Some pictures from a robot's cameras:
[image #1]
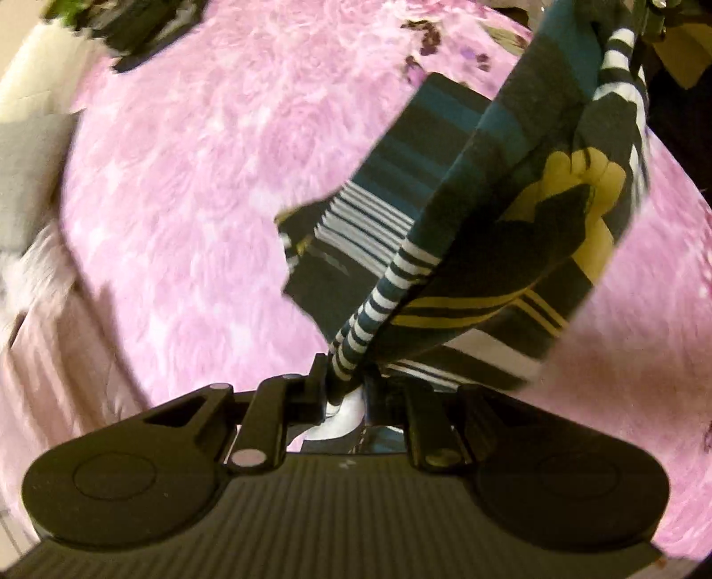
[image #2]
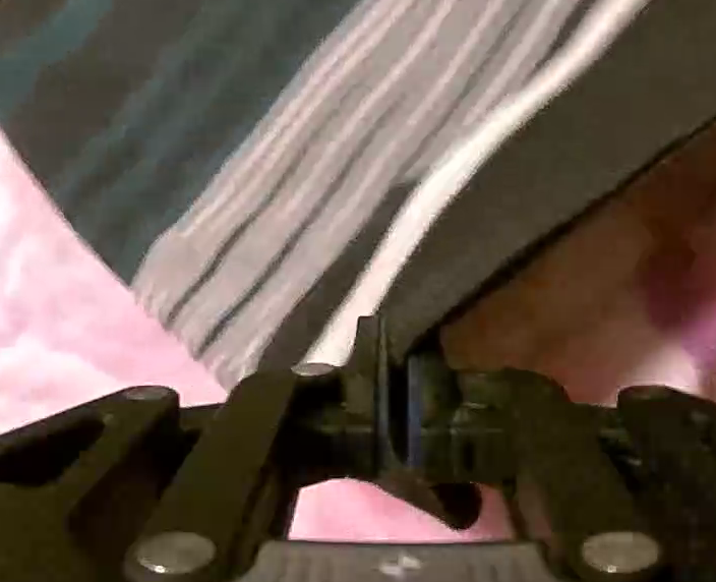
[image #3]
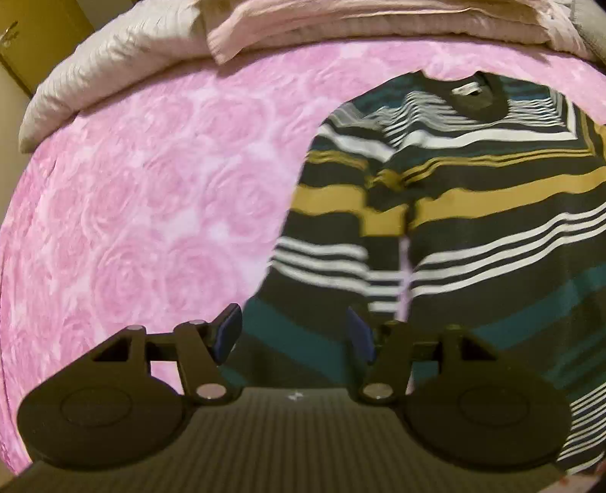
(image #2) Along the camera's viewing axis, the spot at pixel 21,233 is 282 mm out.
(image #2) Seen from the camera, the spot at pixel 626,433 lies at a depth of 88 mm.
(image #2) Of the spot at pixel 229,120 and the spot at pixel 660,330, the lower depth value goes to the spot at pixel 660,330.
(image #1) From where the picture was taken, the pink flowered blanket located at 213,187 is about 411 mm away.
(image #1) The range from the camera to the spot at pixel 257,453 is 65 mm.
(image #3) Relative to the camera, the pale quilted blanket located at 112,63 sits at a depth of 422 mm.
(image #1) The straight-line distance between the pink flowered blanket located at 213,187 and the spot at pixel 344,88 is 218 mm.
